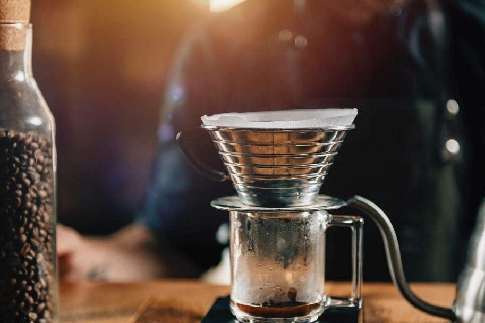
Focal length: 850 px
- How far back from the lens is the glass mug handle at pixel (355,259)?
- 27.0 inches.
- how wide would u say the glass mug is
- 3.6 inches.
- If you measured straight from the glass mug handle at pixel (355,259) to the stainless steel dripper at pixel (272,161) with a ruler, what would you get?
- 4.8 inches.
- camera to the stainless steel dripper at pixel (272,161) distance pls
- 24.4 inches.
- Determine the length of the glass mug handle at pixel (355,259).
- 2.9 inches.
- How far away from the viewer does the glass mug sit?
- 25.4 inches.
